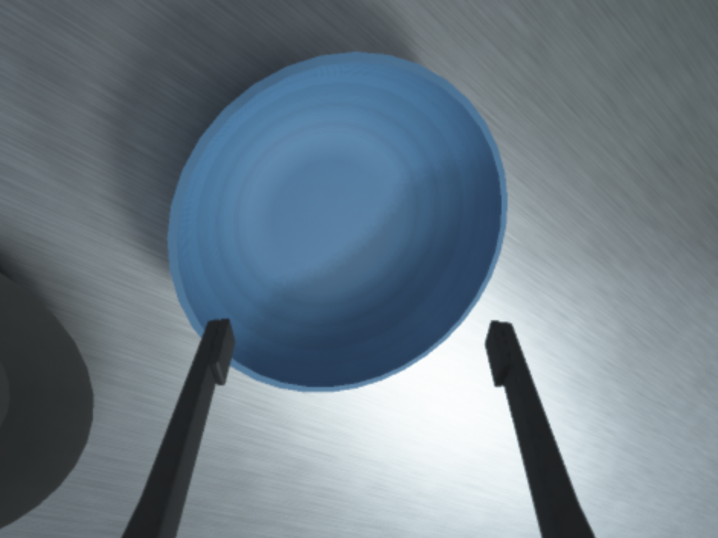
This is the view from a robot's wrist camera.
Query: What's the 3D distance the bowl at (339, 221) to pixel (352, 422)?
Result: 12.6cm
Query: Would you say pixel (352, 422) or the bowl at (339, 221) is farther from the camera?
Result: Pixel (352, 422)
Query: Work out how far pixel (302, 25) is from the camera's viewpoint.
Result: 19.2cm
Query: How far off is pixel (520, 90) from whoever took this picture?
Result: 23.5cm
